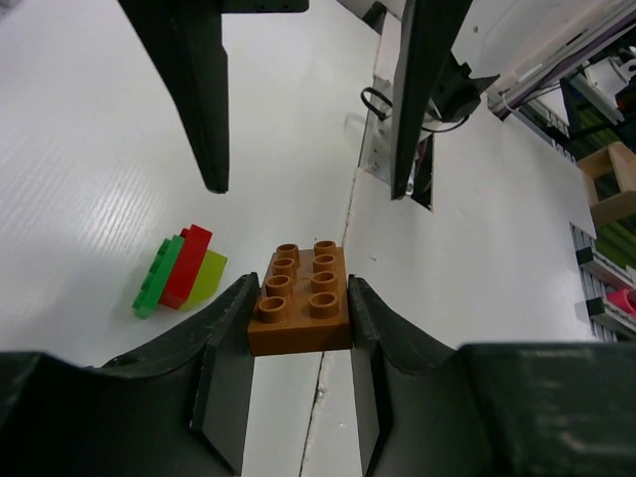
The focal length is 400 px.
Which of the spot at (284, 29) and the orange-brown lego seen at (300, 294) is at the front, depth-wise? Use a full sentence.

Between the spot at (284, 29) and the orange-brown lego seen at (300, 294), the one more in the foreground is the orange-brown lego seen at (300, 294).

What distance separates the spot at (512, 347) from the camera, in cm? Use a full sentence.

Seen from the camera, the spot at (512, 347) lies at a depth of 3.4 cm.

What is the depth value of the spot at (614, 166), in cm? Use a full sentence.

From where the picture was taken, the spot at (614, 166) is about 238.6 cm away.

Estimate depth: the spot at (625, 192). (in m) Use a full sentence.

Measured from the camera, the spot at (625, 192) is 2.264 m away.

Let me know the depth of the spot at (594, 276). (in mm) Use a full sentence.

The estimated depth of the spot at (594, 276) from the camera is 764 mm.

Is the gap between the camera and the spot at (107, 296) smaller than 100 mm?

No.

